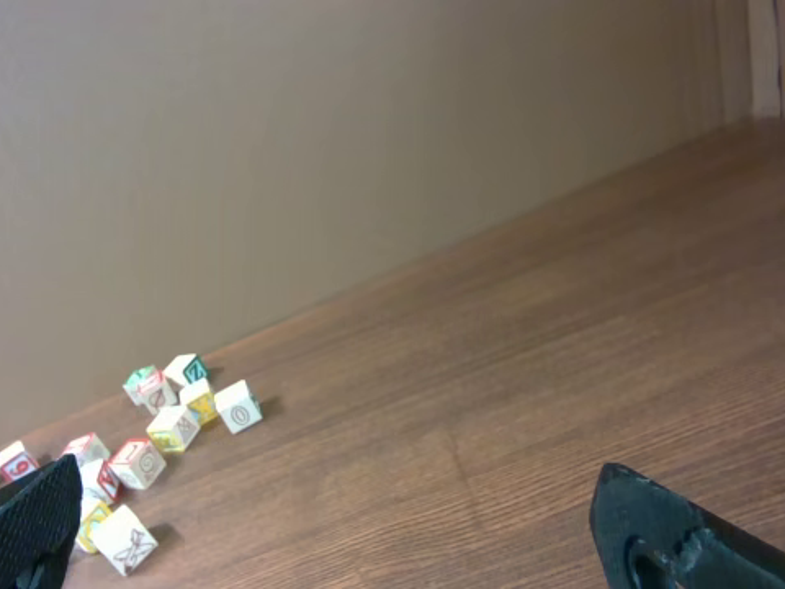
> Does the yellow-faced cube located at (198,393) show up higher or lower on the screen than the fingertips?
higher
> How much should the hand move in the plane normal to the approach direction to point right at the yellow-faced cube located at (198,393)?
left: 13.2 centimeters; down: 22.1 centimeters
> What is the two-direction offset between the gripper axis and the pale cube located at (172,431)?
left: 14.9 centimeters; down: 23.7 centimeters
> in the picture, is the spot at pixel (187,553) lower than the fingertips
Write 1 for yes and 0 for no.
1
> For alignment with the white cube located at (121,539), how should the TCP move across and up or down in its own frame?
left: 14.8 centimeters; down: 23.2 centimeters
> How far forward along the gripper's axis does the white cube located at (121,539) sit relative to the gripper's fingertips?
18.6 centimeters
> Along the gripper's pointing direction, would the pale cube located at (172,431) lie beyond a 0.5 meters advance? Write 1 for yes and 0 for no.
0
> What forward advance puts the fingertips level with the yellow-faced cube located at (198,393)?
34.2 centimeters
